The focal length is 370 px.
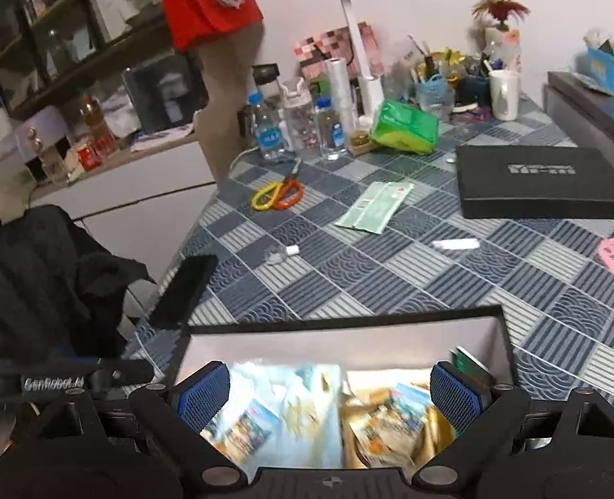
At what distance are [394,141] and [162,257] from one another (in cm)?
94.4

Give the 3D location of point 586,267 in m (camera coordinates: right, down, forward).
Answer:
(0.399, 0.018, 0.421)

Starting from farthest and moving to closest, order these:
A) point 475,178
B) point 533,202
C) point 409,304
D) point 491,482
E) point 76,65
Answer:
point 76,65
point 475,178
point 533,202
point 409,304
point 491,482

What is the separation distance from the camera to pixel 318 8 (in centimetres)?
101.5

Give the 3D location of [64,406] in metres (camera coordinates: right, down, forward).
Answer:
(-0.060, 0.036, 0.070)

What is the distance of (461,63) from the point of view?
883 mm

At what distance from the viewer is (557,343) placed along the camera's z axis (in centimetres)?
35.5

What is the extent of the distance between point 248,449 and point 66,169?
4.499 ft

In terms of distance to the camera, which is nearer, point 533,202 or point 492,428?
point 492,428

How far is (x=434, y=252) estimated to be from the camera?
1.732 feet

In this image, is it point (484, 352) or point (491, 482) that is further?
point (484, 352)

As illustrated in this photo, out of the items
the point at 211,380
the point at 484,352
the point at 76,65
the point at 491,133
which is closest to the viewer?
the point at 211,380

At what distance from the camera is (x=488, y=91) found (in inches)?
33.26

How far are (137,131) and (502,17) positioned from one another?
4.126 feet

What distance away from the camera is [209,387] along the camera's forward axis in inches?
4.23

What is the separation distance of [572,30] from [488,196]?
3.035 ft

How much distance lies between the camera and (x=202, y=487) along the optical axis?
0.173 ft

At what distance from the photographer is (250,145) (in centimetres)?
103.8

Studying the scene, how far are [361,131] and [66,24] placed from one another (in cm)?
116.6

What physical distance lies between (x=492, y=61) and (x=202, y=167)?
0.869 meters

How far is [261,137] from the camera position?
2.949ft

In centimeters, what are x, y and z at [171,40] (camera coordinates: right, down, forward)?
(-48.3, -73.8, 109.4)

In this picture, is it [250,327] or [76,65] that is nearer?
[250,327]
